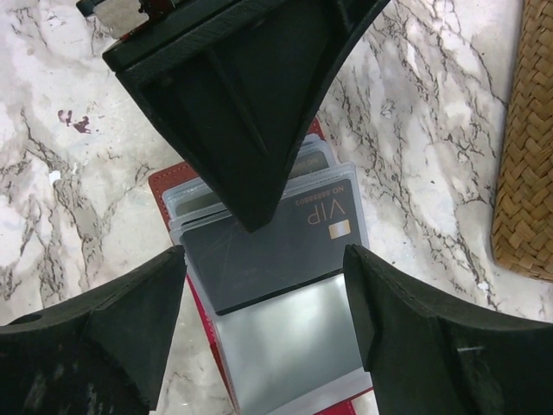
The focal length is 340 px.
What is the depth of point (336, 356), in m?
0.180
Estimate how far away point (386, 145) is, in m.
0.207
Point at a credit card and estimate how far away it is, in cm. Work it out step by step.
Position in the image: (243, 268)
Edge pixels: (196, 275), (357, 220)
Size in pixels = √((357 - 196)² + (275 - 220)²) = 170 px
Actual size ≈ 8.5 cm
Distance from the camera = focal length · actual size / size in pixels = 340 · 8.5 / 170 = 17.0 cm
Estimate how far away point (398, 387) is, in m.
0.089
